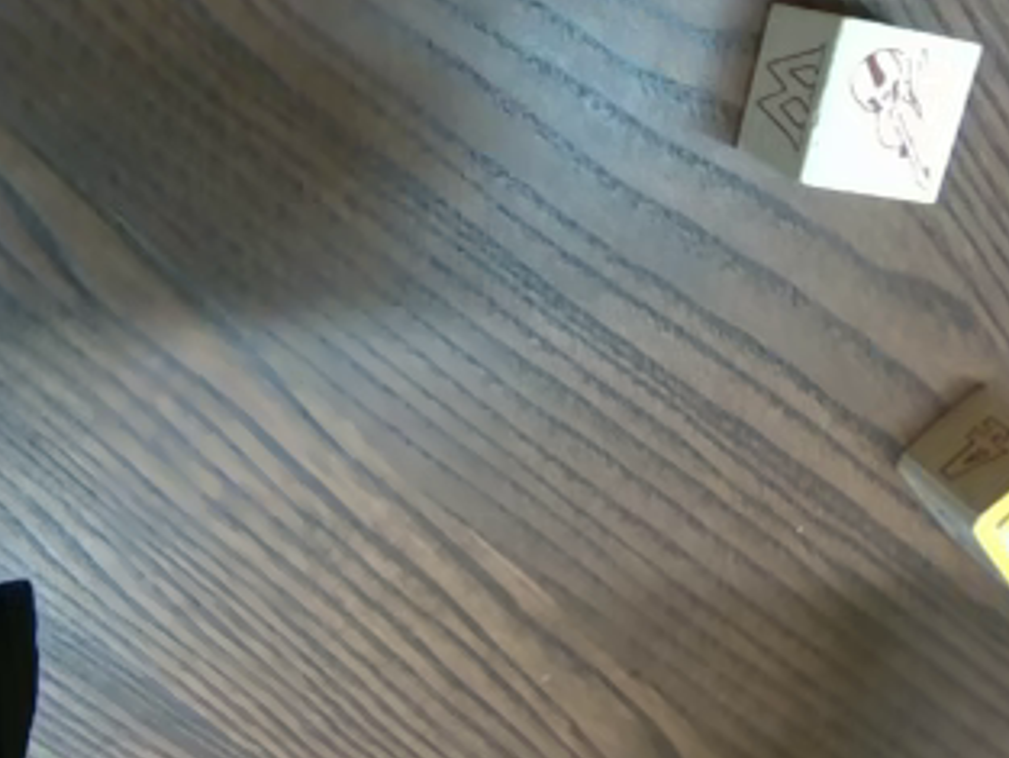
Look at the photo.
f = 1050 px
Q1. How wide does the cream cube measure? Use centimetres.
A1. Approx. 4.0 centimetres

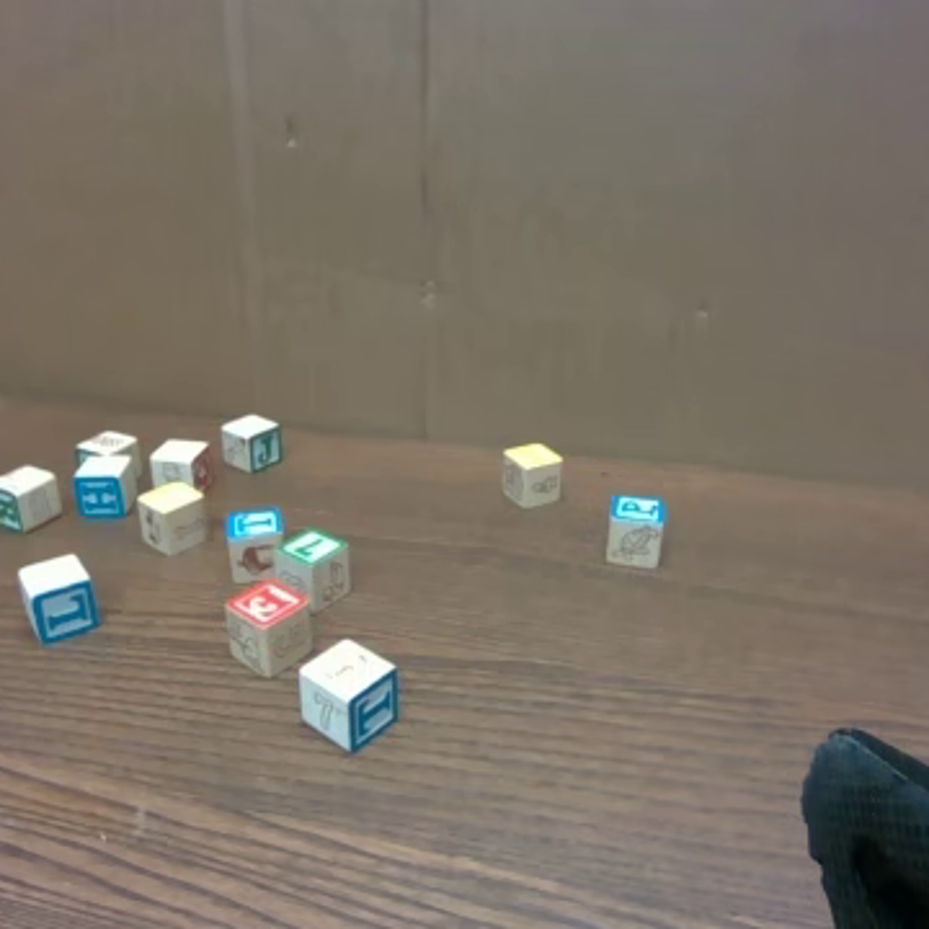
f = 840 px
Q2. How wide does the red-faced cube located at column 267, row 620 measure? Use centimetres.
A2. Approx. 4.0 centimetres

